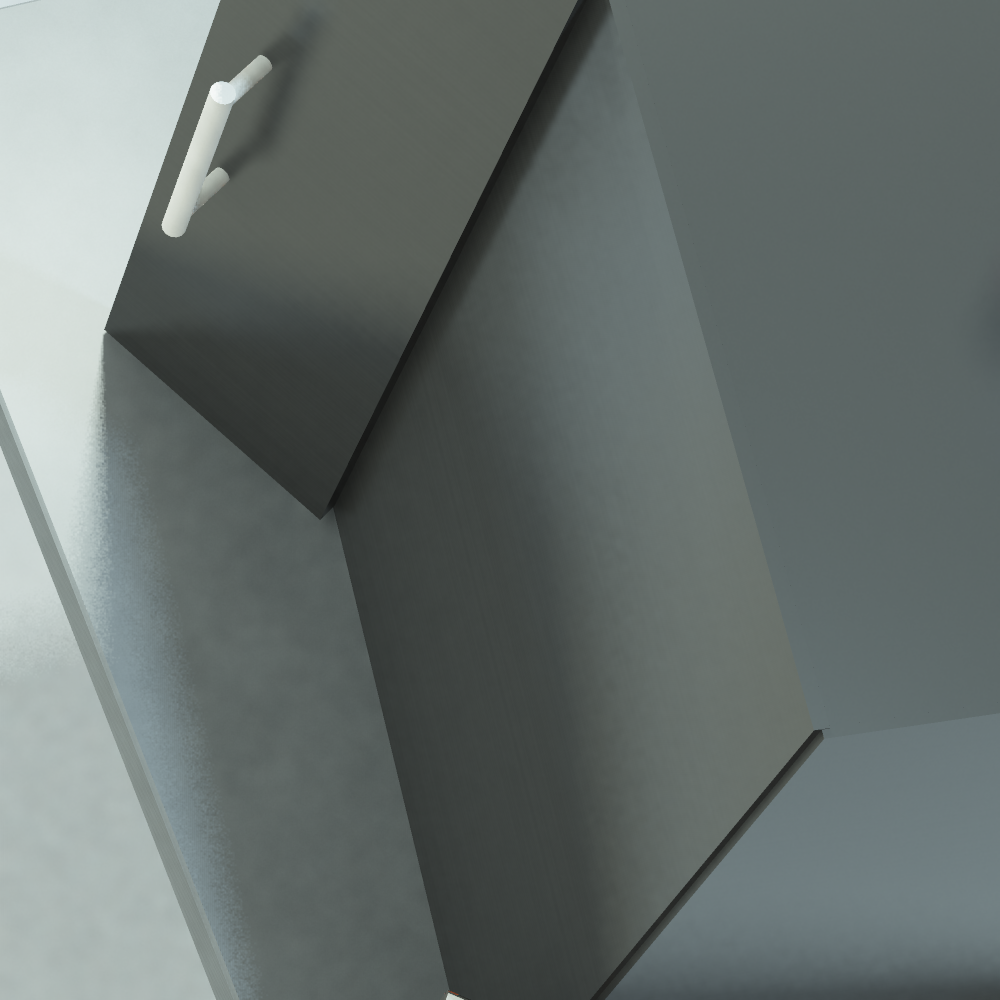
Tell me how far into the scene pixel (521, 383) sits, measured from the camera. Report lengths in m. A rough figure will do. Answer: 1.8
Tell me how far into the scene pixel (528, 987) sits, measured from the camera. Report lengths in m. A rough figure will do. Answer: 1.8
Tell me how far into the scene pixel (359, 73) sits, measured from the camera. Report lengths in m. A rough figure will do. Answer: 1.7
Tell me how far into the scene pixel (397, 759) sits, measured from the camera. Report lengths in m. A rough figure will do. Answer: 2.0
Tell me how far into the scene pixel (258, 462) sits, measured from the camera. Report lengths in m. A rough figure will do. Answer: 2.0
